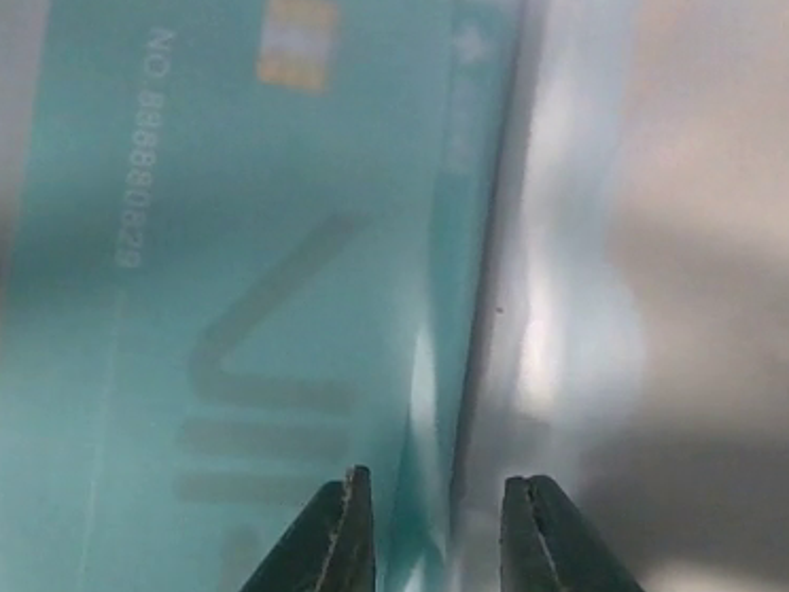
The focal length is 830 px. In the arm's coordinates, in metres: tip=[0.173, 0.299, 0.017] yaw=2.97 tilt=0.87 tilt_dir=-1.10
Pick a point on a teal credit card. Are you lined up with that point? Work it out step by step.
Teal credit card: pixel (236, 317)
Going straight down, the gripper lands at: (482, 516)
Offset right in the image ≈ -0.016 m
Offset up in the image ≈ 0.024 m
Image right, in the arm's axes = (cos(yaw), sin(yaw)) = (cos(2.97), sin(2.97)) = (-0.985, 0.171)
Image up, in the arm's axes = (-sin(yaw), cos(yaw)) = (-0.171, -0.985)
Move = offset right × image right + offset up × image up = -0.016 × (-0.985, 0.171) + 0.024 × (-0.171, -0.985) = (0.012, -0.026) m
Goal = tip + move = (0.173, 0.299) + (0.012, -0.026) = (0.185, 0.273) m
Length of the move = √(0.012² + (-0.026)²) = 0.029 m
Lined up (within 0.02 m)? 0.029 ≥ 0.02, so no
